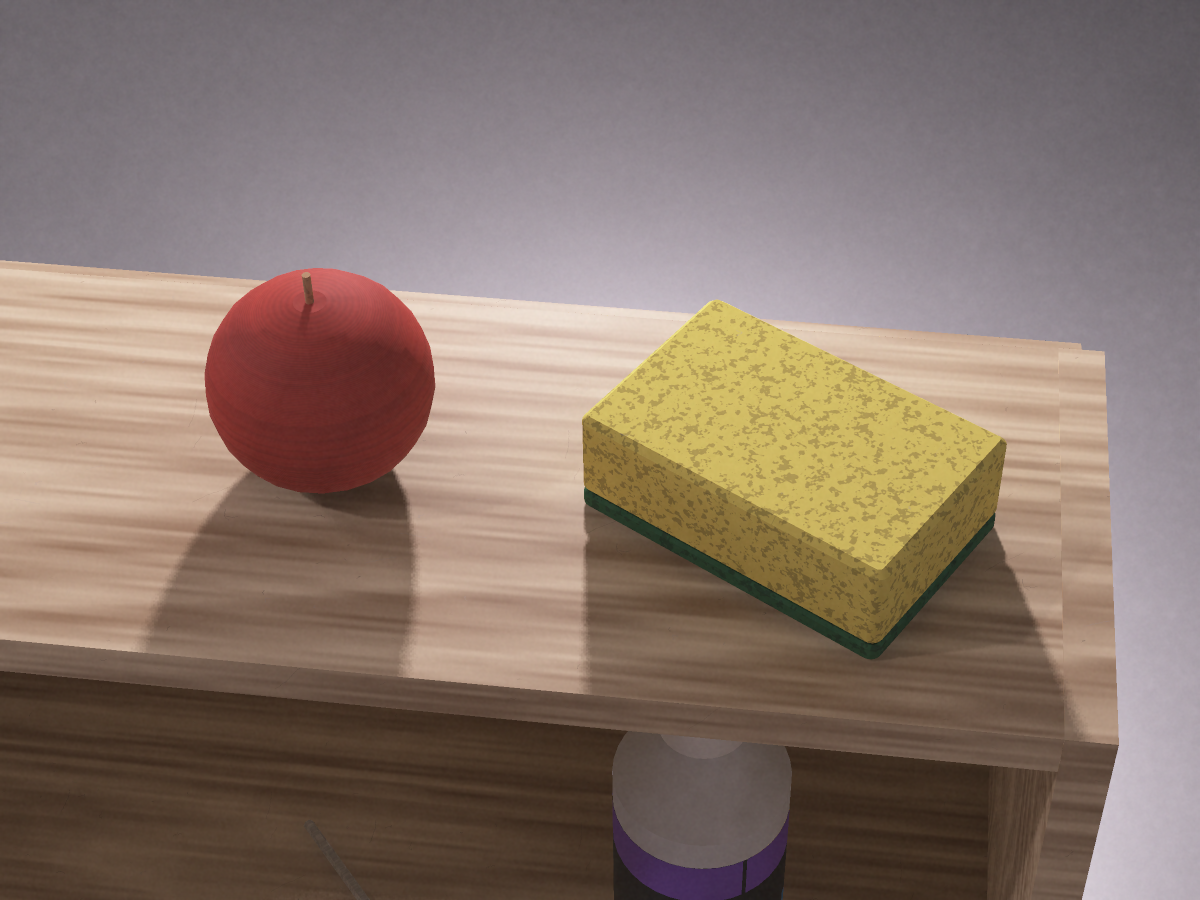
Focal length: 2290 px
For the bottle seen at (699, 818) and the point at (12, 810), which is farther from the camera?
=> The point at (12, 810)
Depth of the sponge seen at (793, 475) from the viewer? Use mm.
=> 645 mm
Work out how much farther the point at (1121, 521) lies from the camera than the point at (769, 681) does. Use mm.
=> 625 mm
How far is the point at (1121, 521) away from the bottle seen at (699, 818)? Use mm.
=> 590 mm
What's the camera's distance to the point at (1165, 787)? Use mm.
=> 1137 mm
